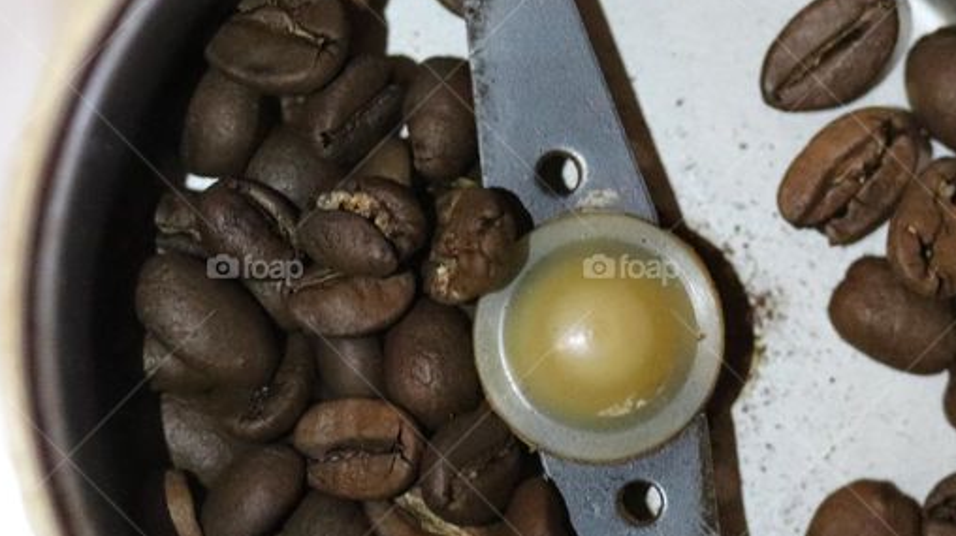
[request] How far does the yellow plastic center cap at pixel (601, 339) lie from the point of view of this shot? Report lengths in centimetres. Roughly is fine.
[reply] It's roughly 14 centimetres from the lens.
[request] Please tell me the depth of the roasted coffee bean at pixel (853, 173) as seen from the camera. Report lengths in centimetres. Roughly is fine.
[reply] The depth is 15 centimetres.
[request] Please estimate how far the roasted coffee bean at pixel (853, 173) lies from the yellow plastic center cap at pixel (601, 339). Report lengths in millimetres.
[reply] Roughly 24 millimetres.
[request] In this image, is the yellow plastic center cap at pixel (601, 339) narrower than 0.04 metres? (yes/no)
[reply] Yes.
